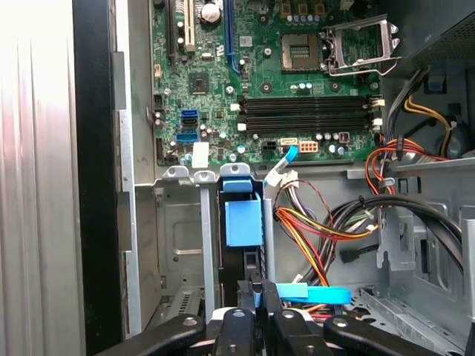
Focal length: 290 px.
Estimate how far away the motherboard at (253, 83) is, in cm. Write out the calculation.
Physical size ≈ 24.1 cm
Edges: (154, 83), (378, 83)
Size in pixels = 378 - 154 = 224 px
Depth = focal length * physical size / size in pixels = 290 * 24.1 / 224 = 31.2 cm
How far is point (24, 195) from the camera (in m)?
0.319
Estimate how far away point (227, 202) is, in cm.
16.9
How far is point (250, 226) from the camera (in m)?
0.170
